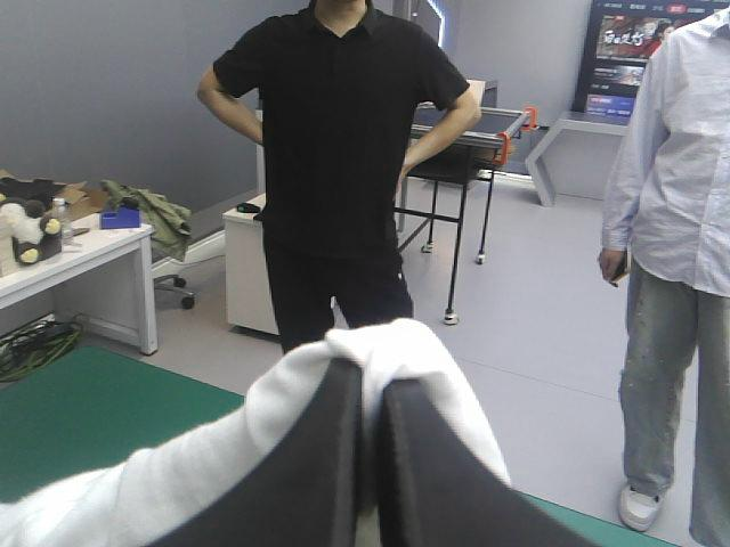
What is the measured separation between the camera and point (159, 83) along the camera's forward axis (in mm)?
2946

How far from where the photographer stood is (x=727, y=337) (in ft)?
4.285

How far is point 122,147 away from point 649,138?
2.406m

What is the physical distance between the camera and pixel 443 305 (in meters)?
2.971

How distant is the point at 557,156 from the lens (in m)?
4.553

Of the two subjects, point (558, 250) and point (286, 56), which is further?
point (558, 250)

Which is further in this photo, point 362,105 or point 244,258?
point 244,258

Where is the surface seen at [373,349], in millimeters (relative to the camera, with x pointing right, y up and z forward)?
(2, -20, 110)

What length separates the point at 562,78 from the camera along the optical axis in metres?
4.314

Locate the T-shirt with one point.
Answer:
(394, 343)

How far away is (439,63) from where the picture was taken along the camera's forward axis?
1279 mm

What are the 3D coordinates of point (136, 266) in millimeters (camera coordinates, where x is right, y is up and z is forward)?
(-958, -80, 2389)

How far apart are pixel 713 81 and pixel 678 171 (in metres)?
0.200

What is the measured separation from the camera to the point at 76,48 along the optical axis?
247.6 centimetres

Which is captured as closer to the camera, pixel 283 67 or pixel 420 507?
pixel 420 507

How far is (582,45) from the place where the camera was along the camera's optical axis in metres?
4.198

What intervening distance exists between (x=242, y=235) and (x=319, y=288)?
3.738ft

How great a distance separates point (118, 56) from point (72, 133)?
17.16 inches
